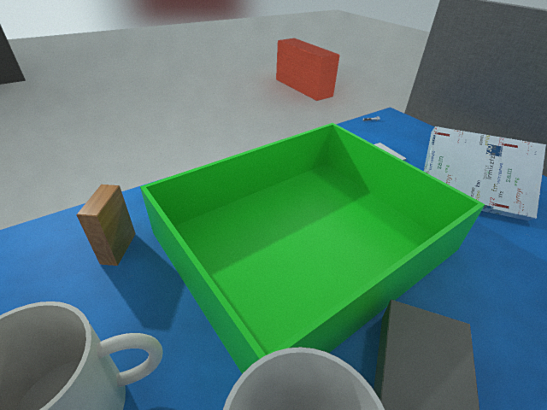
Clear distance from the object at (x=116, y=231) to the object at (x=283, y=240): 21 mm
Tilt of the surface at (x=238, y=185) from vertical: 0 degrees
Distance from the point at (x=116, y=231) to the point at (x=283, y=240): 186 mm
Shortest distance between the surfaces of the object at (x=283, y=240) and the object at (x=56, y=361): 48 mm
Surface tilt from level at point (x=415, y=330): 0 degrees
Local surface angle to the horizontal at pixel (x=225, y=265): 0 degrees
